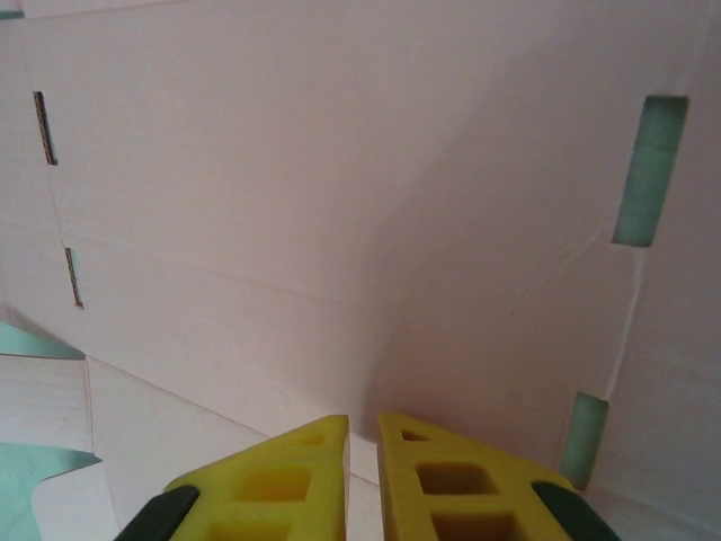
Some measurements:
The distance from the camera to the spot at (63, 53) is 11.3 centimetres.
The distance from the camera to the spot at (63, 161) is 12.5 centimetres.
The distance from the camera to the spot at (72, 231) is 13.3 centimetres.
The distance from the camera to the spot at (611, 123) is 6.1 centimetres.
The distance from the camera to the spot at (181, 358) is 12.4 centimetres.
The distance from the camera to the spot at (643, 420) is 7.0 centimetres.
